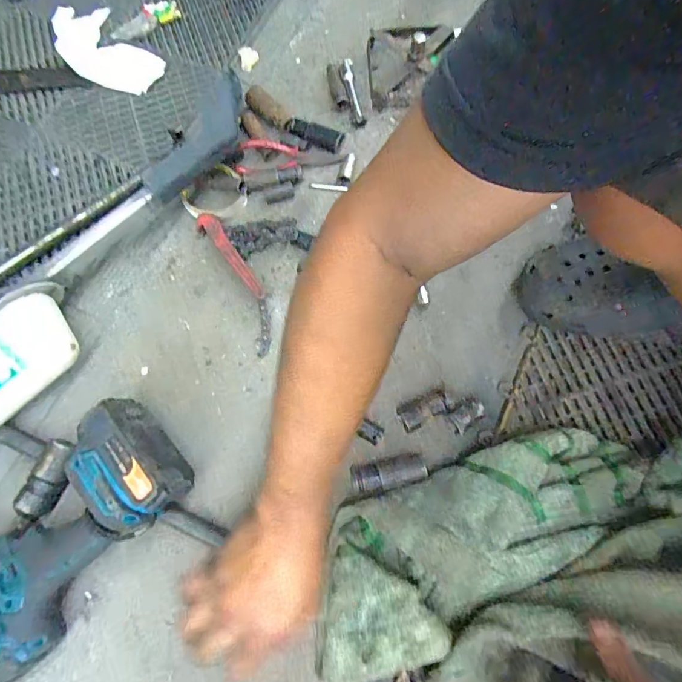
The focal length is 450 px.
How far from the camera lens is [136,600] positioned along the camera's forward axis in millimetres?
483

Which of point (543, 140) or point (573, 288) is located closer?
point (543, 140)

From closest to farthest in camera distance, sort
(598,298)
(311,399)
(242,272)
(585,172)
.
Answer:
(585,172) < (311,399) < (598,298) < (242,272)

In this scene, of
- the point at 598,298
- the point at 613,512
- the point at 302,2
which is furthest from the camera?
the point at 302,2

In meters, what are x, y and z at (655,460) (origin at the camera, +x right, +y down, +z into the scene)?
(0.306, 0.114, 0.464)

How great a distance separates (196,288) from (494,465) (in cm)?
39.8

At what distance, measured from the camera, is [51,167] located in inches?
23.84

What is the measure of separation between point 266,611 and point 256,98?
24.39 inches

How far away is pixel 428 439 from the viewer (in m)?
0.512

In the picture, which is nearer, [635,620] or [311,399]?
[311,399]

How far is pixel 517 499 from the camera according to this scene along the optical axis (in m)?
0.448

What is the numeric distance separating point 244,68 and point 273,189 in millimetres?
214

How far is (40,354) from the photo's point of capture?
1.595ft

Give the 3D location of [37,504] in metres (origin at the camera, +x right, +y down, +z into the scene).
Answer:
(-0.314, 0.166, 0.480)

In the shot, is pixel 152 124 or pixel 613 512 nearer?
pixel 613 512

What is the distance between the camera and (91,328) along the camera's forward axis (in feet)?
1.791

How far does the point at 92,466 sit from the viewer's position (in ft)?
1.381

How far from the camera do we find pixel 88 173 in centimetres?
60.2

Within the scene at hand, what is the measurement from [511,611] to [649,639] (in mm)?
99

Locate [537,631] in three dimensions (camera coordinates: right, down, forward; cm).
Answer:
(16.2, 23.7, 40.5)

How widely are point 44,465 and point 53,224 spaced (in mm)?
311

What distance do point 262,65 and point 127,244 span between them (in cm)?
33.6

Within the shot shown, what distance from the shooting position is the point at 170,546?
1.623 feet
